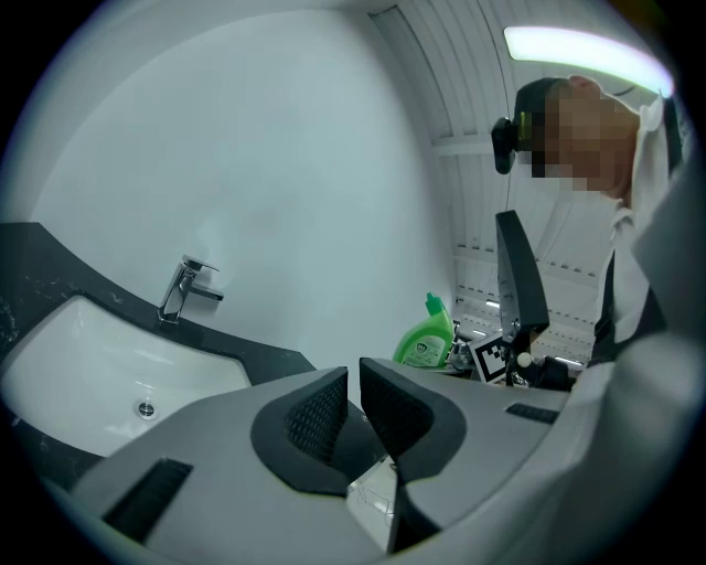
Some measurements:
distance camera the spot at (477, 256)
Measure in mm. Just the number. 2234
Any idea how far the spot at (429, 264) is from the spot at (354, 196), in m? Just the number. 1.237
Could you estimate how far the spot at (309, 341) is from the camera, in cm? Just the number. 70.1
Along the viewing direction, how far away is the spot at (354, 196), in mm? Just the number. 696
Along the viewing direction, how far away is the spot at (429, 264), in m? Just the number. 1.634
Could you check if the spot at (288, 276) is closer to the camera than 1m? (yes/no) yes
